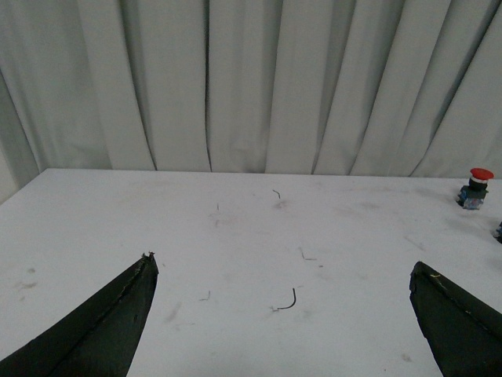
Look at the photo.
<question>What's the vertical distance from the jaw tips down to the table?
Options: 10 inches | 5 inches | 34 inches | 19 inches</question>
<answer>10 inches</answer>
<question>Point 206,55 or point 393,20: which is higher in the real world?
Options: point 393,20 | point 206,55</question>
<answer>point 393,20</answer>
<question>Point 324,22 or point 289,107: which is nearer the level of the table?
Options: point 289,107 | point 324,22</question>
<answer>point 289,107</answer>
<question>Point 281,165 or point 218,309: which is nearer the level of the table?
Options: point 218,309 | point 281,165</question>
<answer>point 218,309</answer>
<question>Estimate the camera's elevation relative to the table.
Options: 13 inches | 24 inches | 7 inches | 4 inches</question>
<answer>13 inches</answer>
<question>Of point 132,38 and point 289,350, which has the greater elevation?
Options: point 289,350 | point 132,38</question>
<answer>point 132,38</answer>
